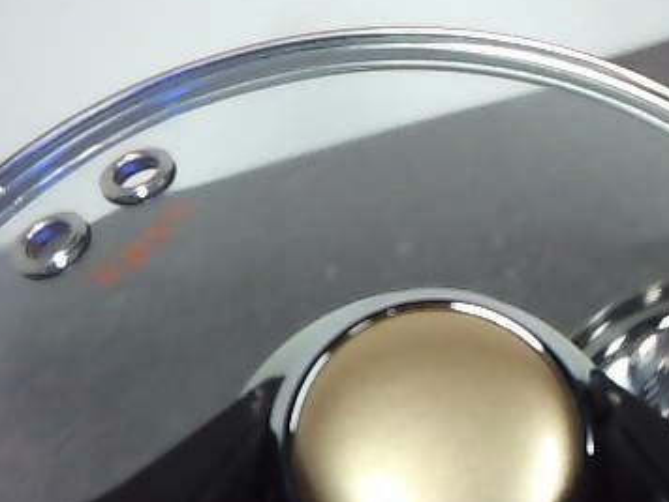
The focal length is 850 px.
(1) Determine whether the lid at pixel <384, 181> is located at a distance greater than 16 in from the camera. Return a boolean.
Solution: True
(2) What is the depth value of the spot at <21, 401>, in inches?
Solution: Roughly 27.9 in
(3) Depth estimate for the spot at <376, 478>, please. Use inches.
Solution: Roughly 4.0 in
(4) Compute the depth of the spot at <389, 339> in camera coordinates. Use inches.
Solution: Roughly 4.3 in
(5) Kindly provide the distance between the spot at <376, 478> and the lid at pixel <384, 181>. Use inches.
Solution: Roughly 28.3 in
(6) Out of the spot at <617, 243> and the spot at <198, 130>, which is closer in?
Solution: The spot at <617, 243>
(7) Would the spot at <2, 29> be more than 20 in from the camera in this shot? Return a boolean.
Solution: True
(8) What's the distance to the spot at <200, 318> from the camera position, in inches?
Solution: Roughly 28.7 in
